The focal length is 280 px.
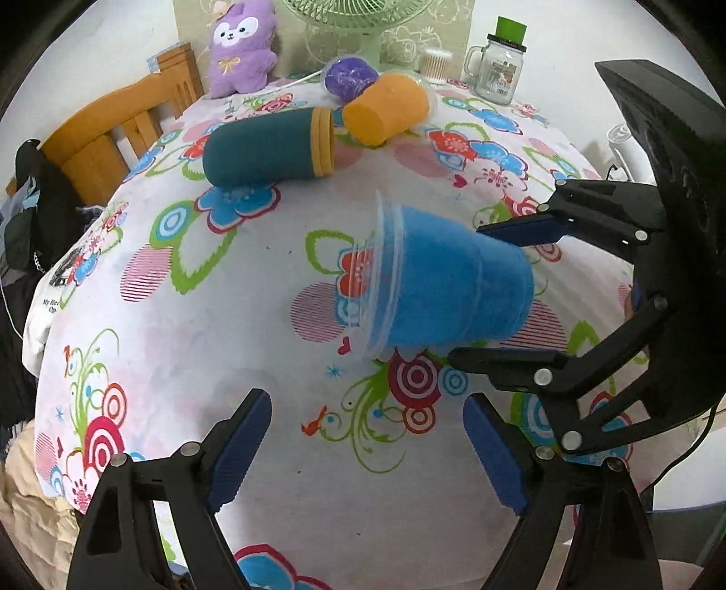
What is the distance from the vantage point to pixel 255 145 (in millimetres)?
175

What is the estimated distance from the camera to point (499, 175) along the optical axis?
23.7 cm

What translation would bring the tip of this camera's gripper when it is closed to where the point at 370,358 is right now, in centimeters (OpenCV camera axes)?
(0.3, -1.2, 1.9)

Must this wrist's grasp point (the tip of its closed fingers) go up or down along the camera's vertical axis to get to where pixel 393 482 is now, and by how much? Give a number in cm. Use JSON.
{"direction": "down", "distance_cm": 4.8}

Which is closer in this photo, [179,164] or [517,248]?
[517,248]

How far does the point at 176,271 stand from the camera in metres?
0.17

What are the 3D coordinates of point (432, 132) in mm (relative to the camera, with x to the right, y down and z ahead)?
(79, -215, 270)

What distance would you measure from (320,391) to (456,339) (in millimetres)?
74

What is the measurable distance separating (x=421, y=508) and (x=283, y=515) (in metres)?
0.07

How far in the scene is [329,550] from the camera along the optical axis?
0.10 meters

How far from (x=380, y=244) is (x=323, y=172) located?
0.14m

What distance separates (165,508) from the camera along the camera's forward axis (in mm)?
100

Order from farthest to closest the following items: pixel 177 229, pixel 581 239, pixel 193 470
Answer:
pixel 177 229 > pixel 581 239 > pixel 193 470

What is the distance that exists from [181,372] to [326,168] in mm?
181

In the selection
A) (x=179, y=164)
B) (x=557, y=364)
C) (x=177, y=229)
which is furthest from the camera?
(x=179, y=164)

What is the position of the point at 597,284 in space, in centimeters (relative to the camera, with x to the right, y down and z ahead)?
(20.4, -2.8, 18.1)

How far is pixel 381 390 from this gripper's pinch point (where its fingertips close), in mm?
15

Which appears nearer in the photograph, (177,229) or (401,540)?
(401,540)

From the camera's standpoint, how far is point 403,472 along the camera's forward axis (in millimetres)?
123

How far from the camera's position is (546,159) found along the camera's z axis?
27.3cm

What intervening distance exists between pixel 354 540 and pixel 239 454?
78mm

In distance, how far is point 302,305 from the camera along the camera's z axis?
0.16 metres

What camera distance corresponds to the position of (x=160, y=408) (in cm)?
12.9

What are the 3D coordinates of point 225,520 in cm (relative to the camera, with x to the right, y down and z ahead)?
(-7.4, 10.8, 10.4)

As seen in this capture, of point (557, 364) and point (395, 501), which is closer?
point (557, 364)

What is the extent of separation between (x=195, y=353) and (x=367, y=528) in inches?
5.43

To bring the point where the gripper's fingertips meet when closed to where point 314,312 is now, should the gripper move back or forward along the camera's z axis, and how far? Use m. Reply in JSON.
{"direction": "forward", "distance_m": 0.031}
